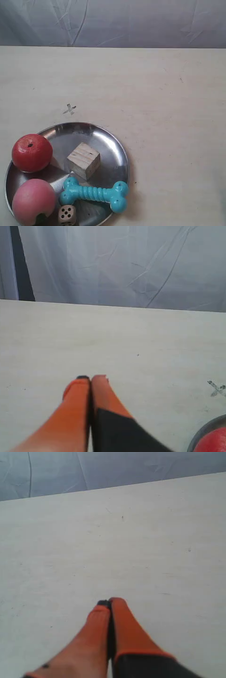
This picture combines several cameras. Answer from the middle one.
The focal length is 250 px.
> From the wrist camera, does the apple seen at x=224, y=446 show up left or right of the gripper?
That's right.
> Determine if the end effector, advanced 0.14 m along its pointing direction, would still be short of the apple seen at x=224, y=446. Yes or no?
No
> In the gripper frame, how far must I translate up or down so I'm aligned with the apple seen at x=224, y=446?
Roughly 0.136 m down.
